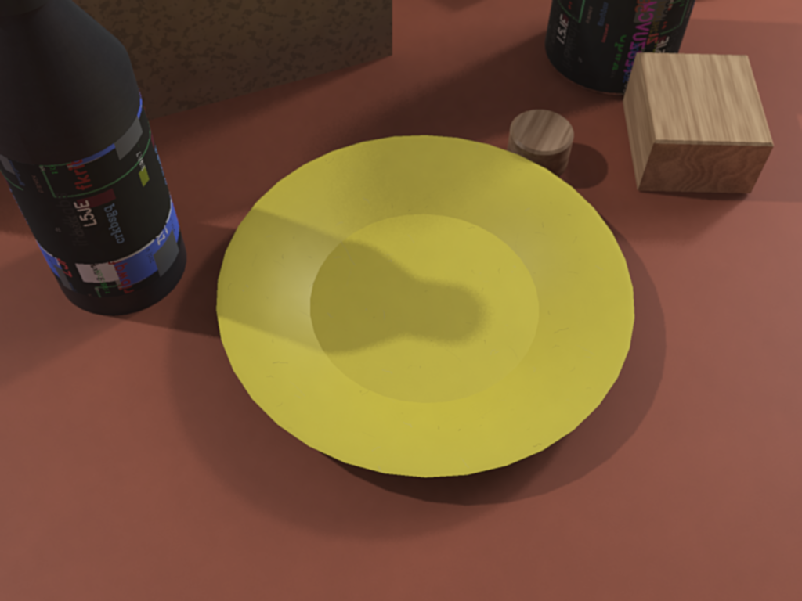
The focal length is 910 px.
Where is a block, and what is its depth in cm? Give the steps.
Position in the image: (695, 123)
Endpoints: (626, 121), (767, 124)
Span in pixels = √((767 − 626)² + (124 − 121)²) = 141 px
True span ≈ 7.0 cm
Depth = focal length × true span / span in pixels = 910 × 7.0 / 141 = 45.2 cm
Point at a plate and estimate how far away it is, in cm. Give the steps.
Position in the image: (425, 306)
Endpoints: (218, 287), (632, 324)
Span in pixels = √((632 − 218)² + (324 − 287)²) = 416 px
True span ≈ 18.2 cm
Depth = focal length × true span / span in pixels = 910 × 18.2 / 416 = 39.8 cm
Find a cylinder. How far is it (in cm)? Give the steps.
Position in the image: (542, 139)
Endpoints: (512, 121), (570, 152)
Span in pixels = √((570 − 512)² + (152 − 121)²) = 66 px
True span ≈ 3.3 cm
Depth = focal length × true span / span in pixels = 910 × 3.3 / 66 = 45.5 cm
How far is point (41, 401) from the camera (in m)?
0.390
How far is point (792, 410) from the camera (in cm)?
39.2
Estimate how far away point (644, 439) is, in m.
0.383
